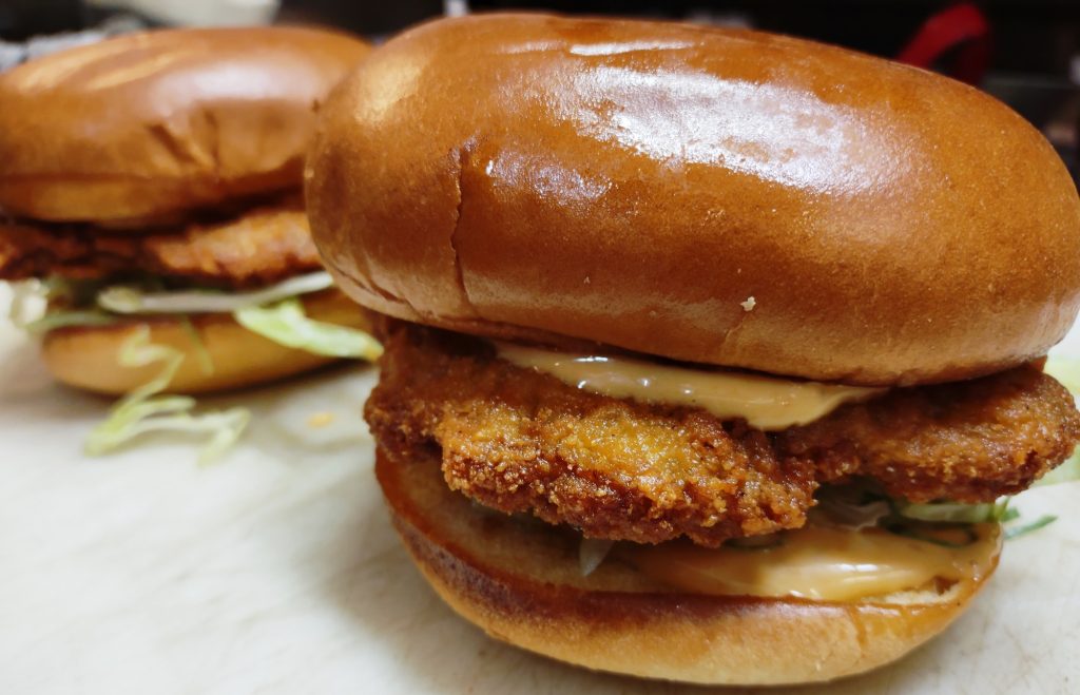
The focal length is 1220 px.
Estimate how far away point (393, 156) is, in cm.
19.2
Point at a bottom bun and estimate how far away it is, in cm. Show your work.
Pixel: (635, 606)
Endpoints: (402, 538), (903, 654)
Apparent size = sqrt((903 - 402)^2 + (654 - 538)^2) = 514 px
Real size ≈ 8.2 cm
Depth = focal length * real size / apparent size = 1220 * 8.2 / 514 = 19.5 cm
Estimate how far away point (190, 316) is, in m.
0.28
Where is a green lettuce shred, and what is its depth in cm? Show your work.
Pixel: (164, 406)
Endpoints: (127, 396), (240, 433)
Apparent size = sqrt((240 - 127)^2 + (433 - 396)^2) = 119 px
Real size ≈ 2.7 cm
Depth = focal length * real size / apparent size = 1220 * 2.7 / 119 = 27.7 cm
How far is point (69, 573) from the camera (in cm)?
22.9
